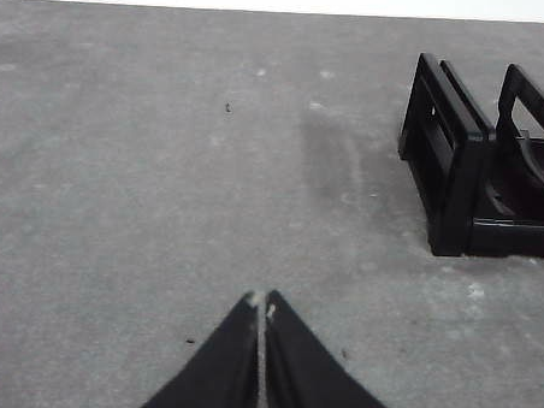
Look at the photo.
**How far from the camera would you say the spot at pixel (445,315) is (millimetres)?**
281 millimetres.

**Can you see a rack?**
Yes.

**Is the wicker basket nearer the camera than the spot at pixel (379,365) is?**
No wicker basket in view.

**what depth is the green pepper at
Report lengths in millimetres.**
Not in frame.

